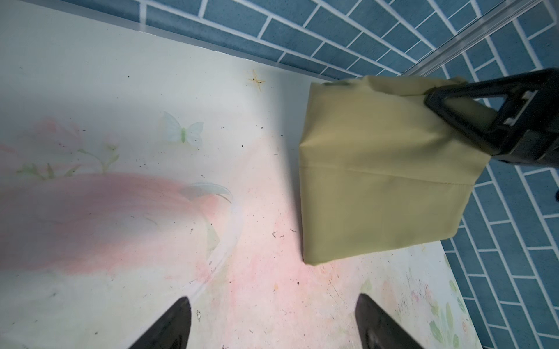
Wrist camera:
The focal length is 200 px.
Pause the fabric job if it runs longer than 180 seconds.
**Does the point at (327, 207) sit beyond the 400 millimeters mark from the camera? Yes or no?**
No

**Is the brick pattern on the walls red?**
No, the brick pattern is blue with pale lines.

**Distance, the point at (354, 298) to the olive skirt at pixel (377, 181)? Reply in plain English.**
distance from the point at (354, 298) to the olive skirt at pixel (377, 181) is roughly 179 millimeters

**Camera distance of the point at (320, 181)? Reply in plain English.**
The range from the camera to the point at (320, 181) is 222 millimeters.

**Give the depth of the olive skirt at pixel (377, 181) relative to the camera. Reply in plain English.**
Seen from the camera, the olive skirt at pixel (377, 181) lies at a depth of 220 millimeters.

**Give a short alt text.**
A black gripper holds olive cloth over a pale floral surface beside blue brick-pattern walls.

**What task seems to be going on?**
A gripper seems to be handling a piece of fabric, perhaps to fold or move it.

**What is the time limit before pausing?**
The time limit is 180 seconds.

